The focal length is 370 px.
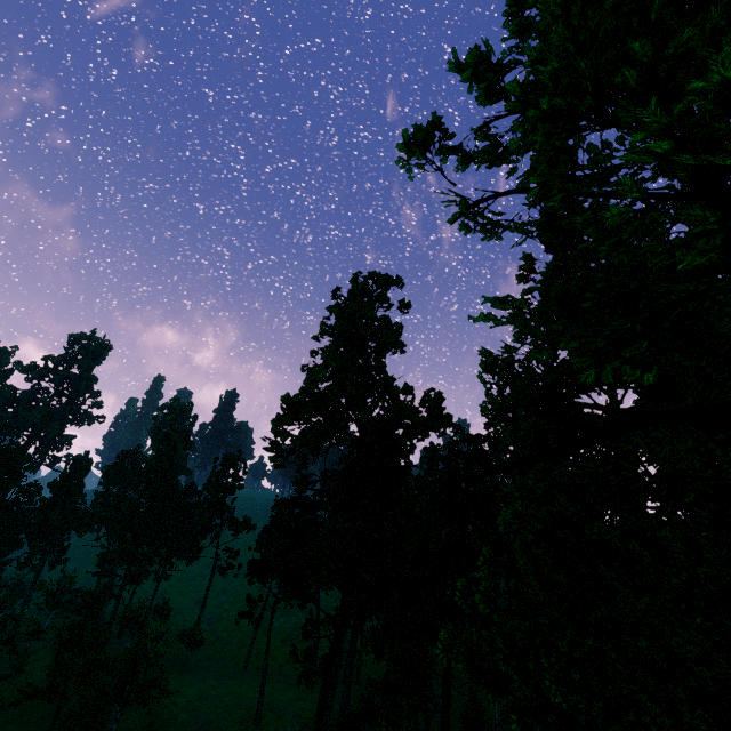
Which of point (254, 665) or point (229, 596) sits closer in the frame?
point (254, 665)

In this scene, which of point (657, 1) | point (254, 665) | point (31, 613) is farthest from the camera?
point (31, 613)

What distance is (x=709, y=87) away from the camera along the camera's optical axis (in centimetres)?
288

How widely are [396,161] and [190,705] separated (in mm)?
59379

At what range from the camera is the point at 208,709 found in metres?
41.7

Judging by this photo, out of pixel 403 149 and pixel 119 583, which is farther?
pixel 119 583

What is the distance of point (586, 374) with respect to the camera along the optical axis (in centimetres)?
581

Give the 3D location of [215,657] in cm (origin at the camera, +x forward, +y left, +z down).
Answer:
(5591, 2297, 4464)

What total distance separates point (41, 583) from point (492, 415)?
76.1m

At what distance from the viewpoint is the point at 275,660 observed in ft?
190

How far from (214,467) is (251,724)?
37288mm

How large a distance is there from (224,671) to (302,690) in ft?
38.3

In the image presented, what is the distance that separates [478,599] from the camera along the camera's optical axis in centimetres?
994

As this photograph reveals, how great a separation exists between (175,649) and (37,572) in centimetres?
2799

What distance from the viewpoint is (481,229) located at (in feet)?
39.7

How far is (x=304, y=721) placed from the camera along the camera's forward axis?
41.9 metres

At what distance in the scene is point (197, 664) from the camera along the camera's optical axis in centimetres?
5288

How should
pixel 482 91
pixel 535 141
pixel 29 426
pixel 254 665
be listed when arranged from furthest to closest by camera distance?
pixel 29 426 → pixel 254 665 → pixel 482 91 → pixel 535 141

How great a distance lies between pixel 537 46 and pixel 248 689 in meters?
65.6

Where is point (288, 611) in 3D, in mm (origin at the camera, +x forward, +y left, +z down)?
(70938, 14963, 47772)

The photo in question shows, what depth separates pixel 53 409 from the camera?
7669cm

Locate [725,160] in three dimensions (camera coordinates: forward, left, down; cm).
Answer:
(308, -304, -173)

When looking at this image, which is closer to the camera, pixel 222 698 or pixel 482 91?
pixel 482 91
